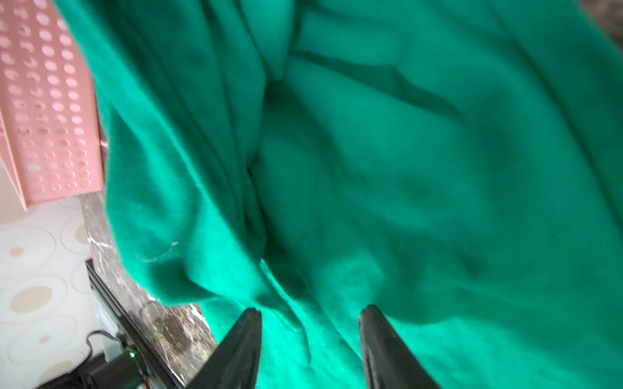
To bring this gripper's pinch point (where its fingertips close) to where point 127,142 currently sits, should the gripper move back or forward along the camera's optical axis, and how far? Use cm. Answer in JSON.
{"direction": "back", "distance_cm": 1.8}

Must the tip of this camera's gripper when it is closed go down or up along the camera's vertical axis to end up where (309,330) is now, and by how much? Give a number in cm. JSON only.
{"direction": "down", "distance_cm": 3.2}

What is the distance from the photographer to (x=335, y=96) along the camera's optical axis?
8.9 cm

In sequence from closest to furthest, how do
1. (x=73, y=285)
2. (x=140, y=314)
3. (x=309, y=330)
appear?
(x=309, y=330) → (x=140, y=314) → (x=73, y=285)

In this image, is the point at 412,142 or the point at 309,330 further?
the point at 309,330

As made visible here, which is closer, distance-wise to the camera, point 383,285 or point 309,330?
point 383,285

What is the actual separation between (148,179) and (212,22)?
0.058 metres

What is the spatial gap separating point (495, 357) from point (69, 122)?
1.524 feet

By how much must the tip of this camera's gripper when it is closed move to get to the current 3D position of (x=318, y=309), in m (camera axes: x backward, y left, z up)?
(-0.035, -0.004, -0.014)

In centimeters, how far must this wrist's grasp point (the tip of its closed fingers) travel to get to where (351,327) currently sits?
3.3

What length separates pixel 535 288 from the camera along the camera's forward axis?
82 millimetres

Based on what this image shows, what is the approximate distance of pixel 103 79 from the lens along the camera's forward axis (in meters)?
0.066

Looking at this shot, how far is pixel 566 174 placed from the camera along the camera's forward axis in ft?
0.225

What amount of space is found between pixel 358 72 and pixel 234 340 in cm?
10.2

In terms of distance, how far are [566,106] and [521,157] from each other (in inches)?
0.64

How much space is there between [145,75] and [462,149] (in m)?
0.109

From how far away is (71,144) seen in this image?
0.294 m

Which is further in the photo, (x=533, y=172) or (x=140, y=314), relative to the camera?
(x=140, y=314)

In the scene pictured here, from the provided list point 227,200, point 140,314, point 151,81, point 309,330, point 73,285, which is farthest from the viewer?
point 73,285

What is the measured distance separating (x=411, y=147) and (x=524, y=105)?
0.034 metres

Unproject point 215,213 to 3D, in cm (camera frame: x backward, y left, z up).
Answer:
(-8.6, 3.8, -0.7)

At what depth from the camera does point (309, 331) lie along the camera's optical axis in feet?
0.463

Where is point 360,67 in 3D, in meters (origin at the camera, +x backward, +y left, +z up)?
(-0.086, -0.020, 0.047)

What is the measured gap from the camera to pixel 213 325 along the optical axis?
0.195 metres

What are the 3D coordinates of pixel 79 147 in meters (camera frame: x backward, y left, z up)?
(-0.303, 0.321, 0.059)

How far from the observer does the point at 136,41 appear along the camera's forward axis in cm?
6.5

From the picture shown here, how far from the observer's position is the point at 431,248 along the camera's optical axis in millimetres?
97
